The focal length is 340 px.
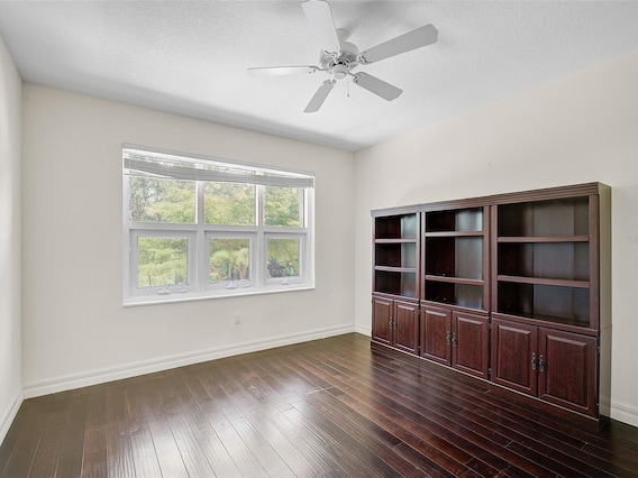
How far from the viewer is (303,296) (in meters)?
4.55

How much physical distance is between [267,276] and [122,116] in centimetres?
242

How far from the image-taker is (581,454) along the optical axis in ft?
7.04

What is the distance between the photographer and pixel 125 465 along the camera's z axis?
6.40ft

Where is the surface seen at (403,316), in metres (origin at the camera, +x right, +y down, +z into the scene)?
(0.98, 0.91, 3.96)

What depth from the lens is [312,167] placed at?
4672mm

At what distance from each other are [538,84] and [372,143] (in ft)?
6.67

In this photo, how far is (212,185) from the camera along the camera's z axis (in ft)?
13.0

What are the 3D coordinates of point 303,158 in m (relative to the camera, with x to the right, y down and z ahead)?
(-0.22, -1.10, 4.58)

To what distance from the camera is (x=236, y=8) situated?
2.02 m

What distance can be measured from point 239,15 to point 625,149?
9.75ft

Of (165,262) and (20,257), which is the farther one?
(165,262)

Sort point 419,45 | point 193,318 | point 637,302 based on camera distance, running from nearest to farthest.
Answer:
point 419,45 → point 637,302 → point 193,318

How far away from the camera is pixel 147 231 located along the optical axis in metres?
3.53

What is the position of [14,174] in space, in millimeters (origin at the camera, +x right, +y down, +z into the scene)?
(-2421, -512, 2570)

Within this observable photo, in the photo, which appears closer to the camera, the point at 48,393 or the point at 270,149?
the point at 48,393

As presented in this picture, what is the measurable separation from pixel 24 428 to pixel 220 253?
7.45 ft

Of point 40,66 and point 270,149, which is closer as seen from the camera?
point 40,66

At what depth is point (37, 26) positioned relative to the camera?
7.01ft

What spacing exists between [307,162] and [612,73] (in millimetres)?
3115

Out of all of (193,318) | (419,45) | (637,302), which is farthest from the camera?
(193,318)

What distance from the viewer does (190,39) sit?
7.57 feet

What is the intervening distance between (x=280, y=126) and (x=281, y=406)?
299cm
